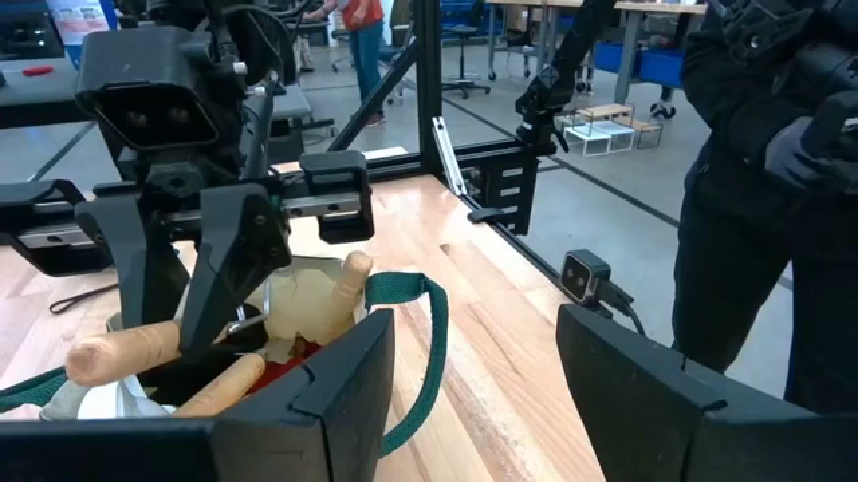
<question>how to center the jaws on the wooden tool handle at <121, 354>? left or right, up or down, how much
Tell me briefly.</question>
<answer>4.5 in left and 1.1 in down to line up with the wooden tool handle at <121, 354>.</answer>
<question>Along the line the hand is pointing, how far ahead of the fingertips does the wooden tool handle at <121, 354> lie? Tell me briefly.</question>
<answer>About 1.0 in, forward only.</answer>
